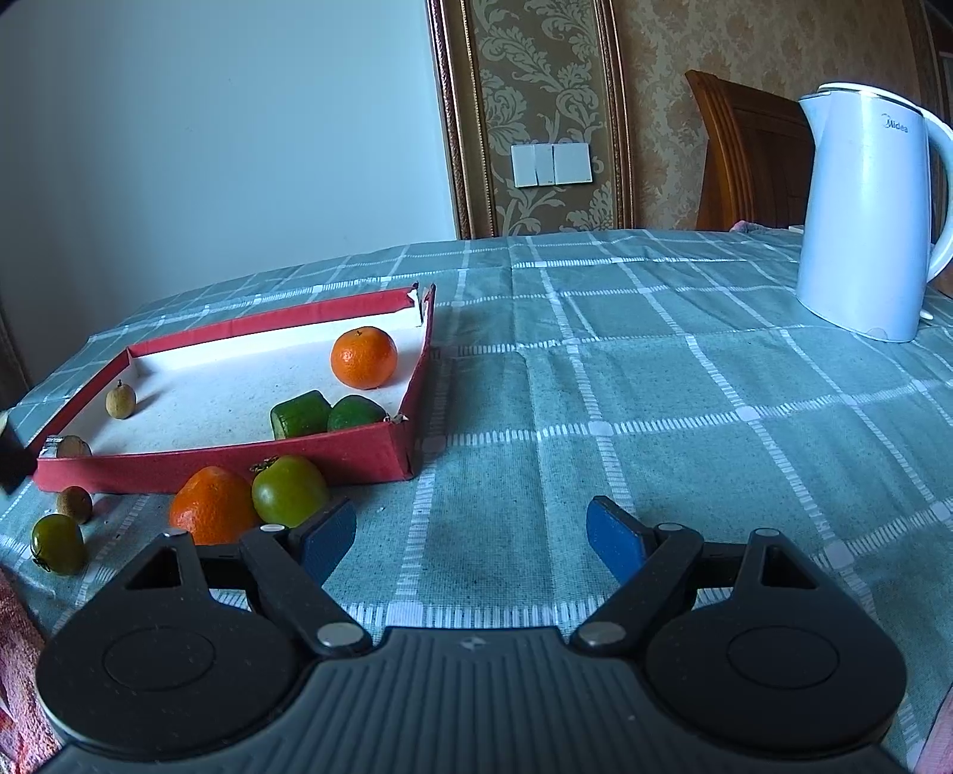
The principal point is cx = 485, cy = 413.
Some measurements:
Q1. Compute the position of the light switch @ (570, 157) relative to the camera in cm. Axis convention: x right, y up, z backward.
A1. (20.5, 49.8, -81.7)

